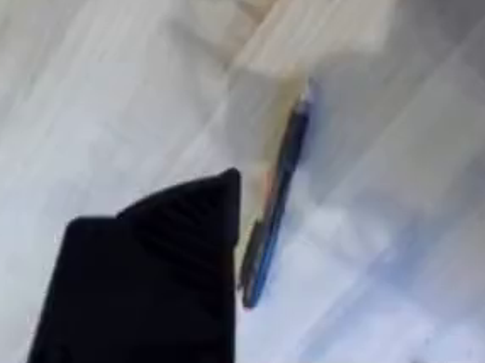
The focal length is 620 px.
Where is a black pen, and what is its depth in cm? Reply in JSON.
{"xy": [265, 228], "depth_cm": 36.2}
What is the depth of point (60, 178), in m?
0.389
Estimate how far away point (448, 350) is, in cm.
36.5
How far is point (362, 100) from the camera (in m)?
0.340
